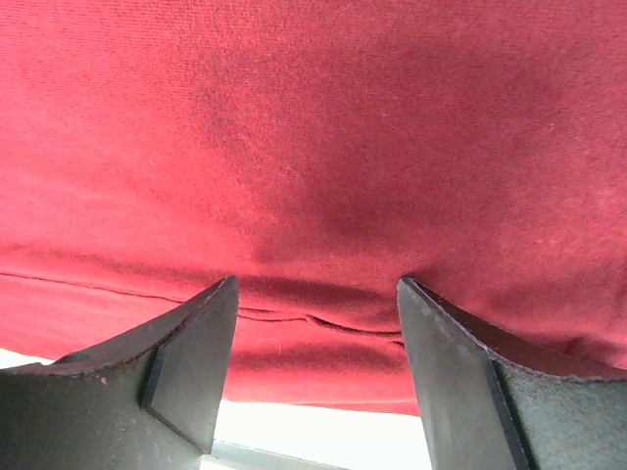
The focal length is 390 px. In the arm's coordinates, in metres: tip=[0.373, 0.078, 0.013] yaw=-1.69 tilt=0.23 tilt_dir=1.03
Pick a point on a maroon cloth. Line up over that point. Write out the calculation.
Maroon cloth: at (318, 151)
Where the gripper would land: (319, 281)
Gap right in the picture ≈ 0.000 m
Gap up in the picture ≈ 0.058 m
Picture right, in the arm's axes = (cos(yaw), sin(yaw)) = (cos(-1.69), sin(-1.69)) = (-0.119, -0.993)
Picture up, in the arm's axes = (-sin(yaw), cos(yaw)) = (0.993, -0.119)
Move = gap right × picture right + gap up × picture up = 0.000 × (-0.119, -0.993) + 0.058 × (0.993, -0.119) = (0.058, -0.007) m
Target = tip + move = (0.373, 0.078) + (0.058, -0.007) = (0.431, 0.071) m
Distance to move = √(0.058² + (-0.007)²) = 0.058 m
Lined up to begin with (within 0.02 m)? 0.058 ≥ 0.02, so no
